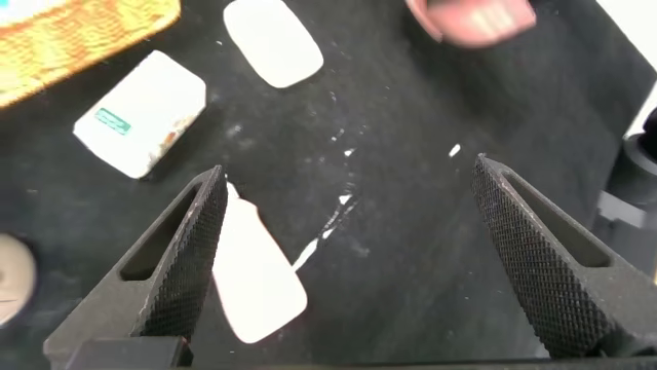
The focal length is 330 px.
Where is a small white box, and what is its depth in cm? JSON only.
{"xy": [136, 122], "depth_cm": 21.7}
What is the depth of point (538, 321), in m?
0.084
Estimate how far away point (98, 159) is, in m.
0.238
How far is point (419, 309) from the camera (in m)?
0.290
